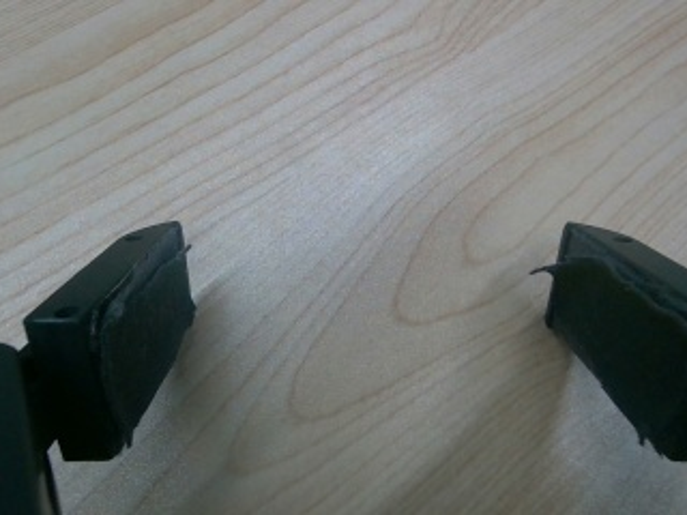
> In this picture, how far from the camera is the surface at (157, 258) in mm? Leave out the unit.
82
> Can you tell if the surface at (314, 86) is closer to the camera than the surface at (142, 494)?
no
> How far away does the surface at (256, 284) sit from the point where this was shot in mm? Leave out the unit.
108
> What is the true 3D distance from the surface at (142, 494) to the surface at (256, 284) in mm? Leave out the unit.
49
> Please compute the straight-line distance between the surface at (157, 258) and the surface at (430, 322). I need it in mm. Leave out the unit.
61
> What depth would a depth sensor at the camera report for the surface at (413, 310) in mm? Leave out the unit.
109
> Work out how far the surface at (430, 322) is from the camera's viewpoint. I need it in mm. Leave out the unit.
108
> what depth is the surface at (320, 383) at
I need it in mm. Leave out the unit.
103
